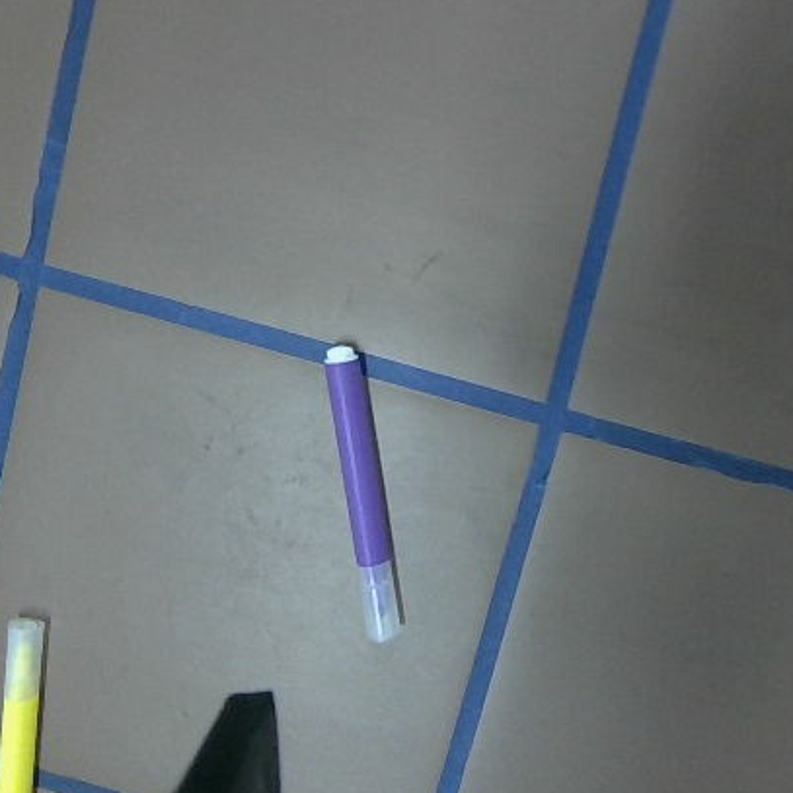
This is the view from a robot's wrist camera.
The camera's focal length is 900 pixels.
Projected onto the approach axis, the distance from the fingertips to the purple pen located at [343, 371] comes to 237 millimetres.
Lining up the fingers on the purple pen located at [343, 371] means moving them 72 millimetres left and 36 millimetres up.
